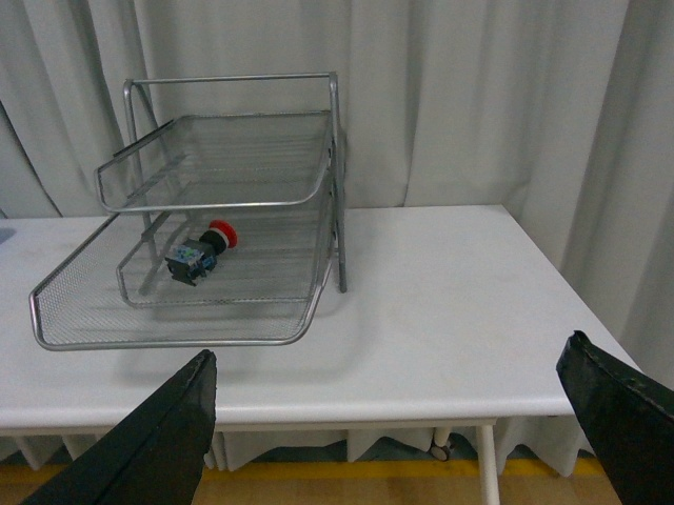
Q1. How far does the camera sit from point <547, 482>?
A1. 1.042 m

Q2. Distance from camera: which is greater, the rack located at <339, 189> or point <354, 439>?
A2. point <354, 439>

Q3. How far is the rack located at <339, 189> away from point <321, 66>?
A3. 0.239 m

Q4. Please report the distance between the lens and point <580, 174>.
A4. 0.676 m

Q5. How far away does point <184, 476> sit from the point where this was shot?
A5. 0.081 m

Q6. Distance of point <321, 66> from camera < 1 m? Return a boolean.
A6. true

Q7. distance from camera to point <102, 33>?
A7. 0.597 m

